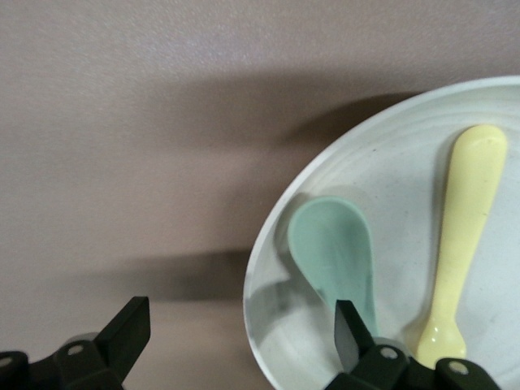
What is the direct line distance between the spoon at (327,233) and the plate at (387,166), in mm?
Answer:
41
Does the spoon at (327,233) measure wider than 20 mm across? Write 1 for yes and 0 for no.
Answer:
1
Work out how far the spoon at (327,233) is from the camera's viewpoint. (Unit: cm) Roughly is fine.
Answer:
15
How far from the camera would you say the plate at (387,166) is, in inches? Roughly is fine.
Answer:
6
